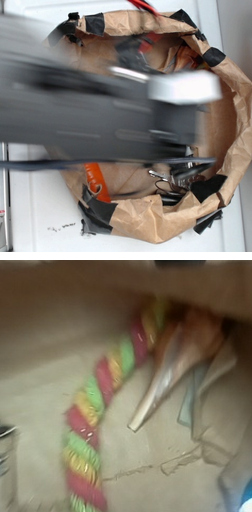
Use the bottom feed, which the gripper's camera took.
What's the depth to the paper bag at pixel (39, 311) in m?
0.178 m.
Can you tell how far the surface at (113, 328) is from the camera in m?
The surface at (113, 328) sits about 0.197 m away.
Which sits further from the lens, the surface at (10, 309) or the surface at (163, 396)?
The surface at (163, 396), I'd say.
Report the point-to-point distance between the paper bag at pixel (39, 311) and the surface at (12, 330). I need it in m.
Best guess: 0.018 m.
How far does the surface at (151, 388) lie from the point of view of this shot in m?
Approximately 0.193 m.
